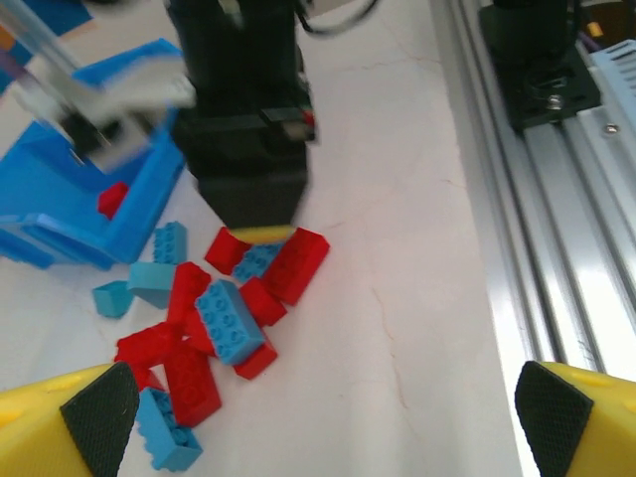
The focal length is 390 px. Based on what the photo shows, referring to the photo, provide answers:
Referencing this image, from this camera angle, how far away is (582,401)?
7.1 centimetres

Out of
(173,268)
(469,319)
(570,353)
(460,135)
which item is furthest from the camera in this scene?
(173,268)

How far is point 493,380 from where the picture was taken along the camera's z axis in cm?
24.8

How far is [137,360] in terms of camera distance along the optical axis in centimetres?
35.5

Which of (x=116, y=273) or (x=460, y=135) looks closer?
(x=460, y=135)

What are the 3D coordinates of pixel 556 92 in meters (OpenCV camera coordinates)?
(0.207, -0.126, 0.336)

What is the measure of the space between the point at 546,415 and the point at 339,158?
0.361 metres

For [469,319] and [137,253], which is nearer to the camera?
[469,319]

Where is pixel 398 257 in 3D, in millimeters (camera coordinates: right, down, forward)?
(67, 17, 324)

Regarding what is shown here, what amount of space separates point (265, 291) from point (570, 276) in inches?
8.86

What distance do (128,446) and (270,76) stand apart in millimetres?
326

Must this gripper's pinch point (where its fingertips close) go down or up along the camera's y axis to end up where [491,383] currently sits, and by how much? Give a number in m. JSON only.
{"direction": "down", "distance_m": 0.058}

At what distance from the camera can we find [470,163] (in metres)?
0.349

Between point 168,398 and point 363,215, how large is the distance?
232 mm

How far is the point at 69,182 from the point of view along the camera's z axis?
0.589m

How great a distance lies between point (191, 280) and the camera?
0.372 meters

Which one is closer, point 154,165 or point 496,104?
point 496,104

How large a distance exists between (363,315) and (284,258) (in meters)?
0.085

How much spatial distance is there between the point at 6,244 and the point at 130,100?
0.433 meters

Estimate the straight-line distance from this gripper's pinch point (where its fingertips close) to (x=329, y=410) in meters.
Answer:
0.206

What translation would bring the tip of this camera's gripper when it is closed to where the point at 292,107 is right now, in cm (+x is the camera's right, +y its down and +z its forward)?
(-1.4, -9.5, 8.8)

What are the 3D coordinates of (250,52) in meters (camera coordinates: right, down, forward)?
(-0.030, -0.081, 0.170)

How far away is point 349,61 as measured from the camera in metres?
0.517

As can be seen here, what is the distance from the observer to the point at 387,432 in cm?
25.6

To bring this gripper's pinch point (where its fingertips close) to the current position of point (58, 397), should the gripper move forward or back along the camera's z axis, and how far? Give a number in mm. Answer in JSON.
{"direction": "back", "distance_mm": 20}

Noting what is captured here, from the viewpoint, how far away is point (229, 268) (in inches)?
14.46

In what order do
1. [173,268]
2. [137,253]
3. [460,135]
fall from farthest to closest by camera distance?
1. [137,253]
2. [173,268]
3. [460,135]
